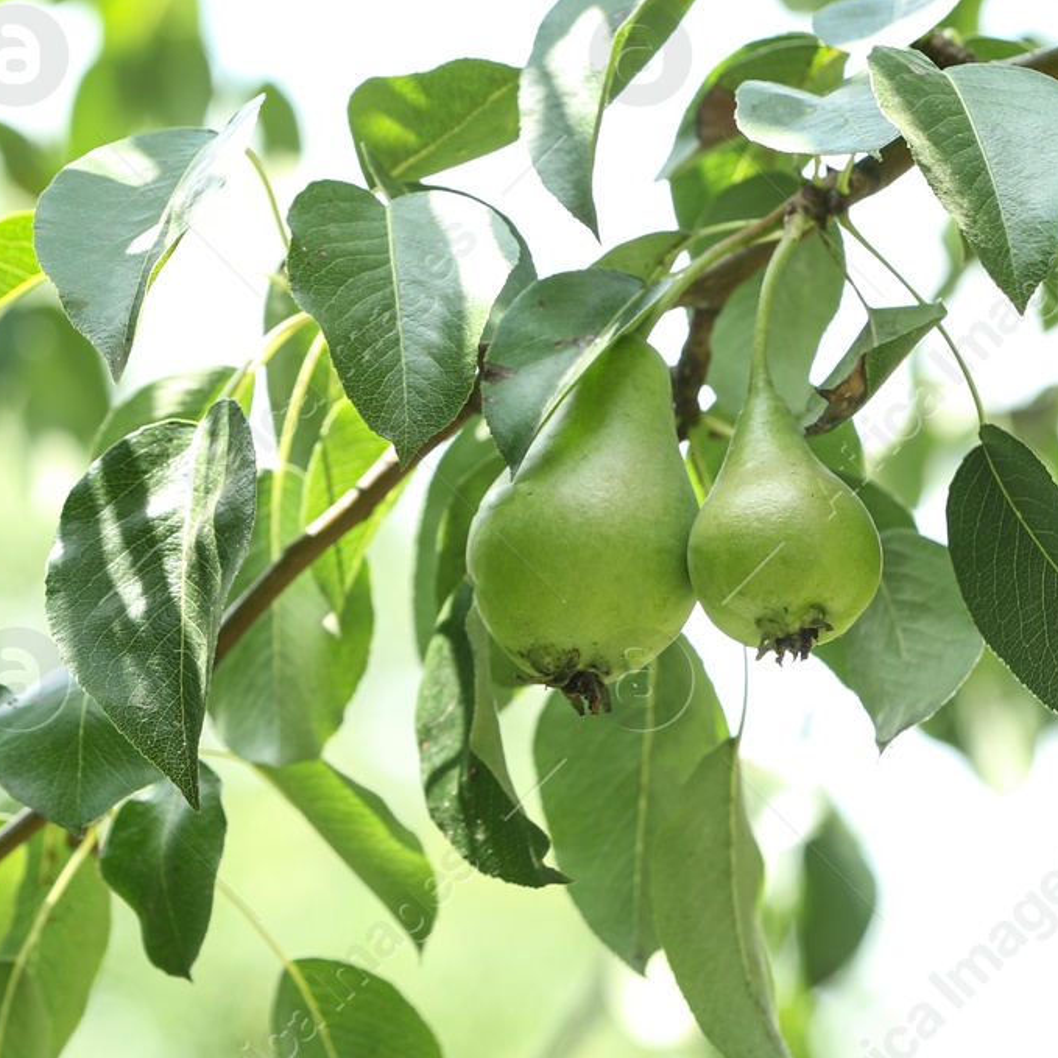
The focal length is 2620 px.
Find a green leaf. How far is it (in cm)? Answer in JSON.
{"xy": [155, 577], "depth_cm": 44.9}
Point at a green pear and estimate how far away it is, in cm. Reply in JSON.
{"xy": [779, 525], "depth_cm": 43.7}
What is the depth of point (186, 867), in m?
0.533
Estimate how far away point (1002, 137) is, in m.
0.414
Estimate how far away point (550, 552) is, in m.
0.441
